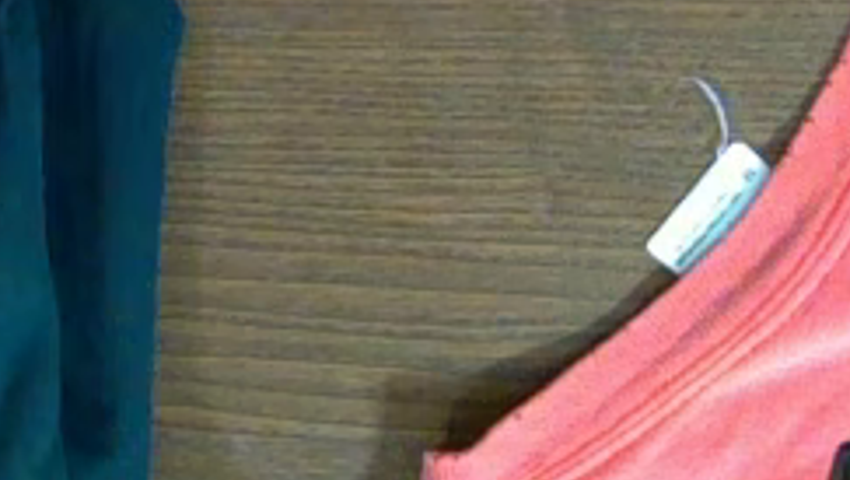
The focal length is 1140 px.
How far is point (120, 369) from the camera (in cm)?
24.3
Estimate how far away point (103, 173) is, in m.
0.247
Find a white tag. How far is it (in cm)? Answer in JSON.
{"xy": [729, 187], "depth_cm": 25.3}
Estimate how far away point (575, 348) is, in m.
0.254
